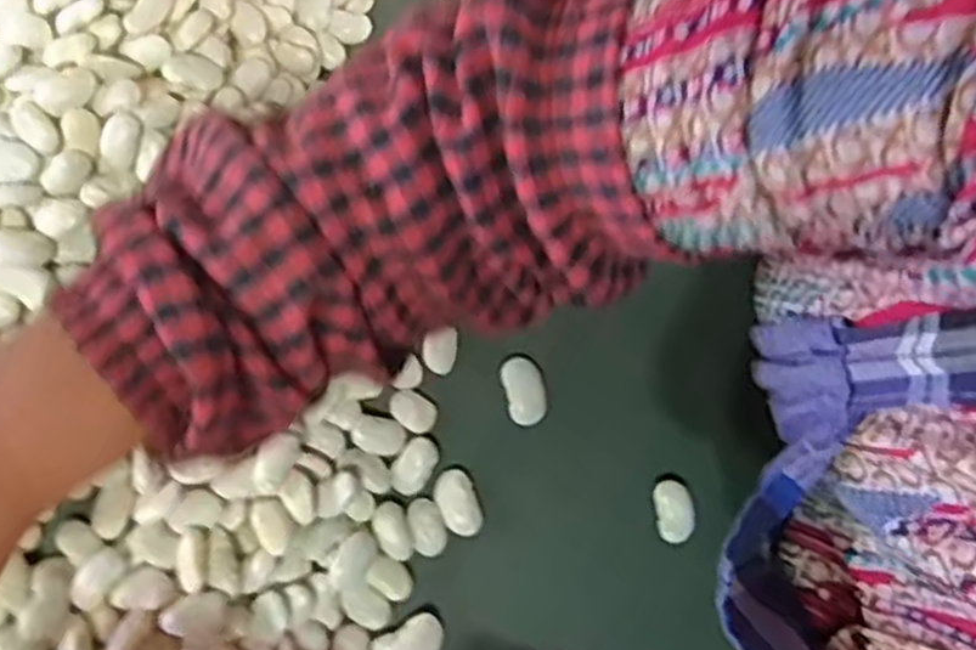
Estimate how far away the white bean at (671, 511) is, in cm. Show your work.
Edge pixels: (668, 476), (679, 546)
Actual span ≈ 3.0 cm
Apparent span = √((679 - 668)² + (546 - 476)²) = 71 px
Focal length ≈ 890 px
Distance = focal length × actual span / apparent span = 890 × 3.0 / 71 = 37.6 cm
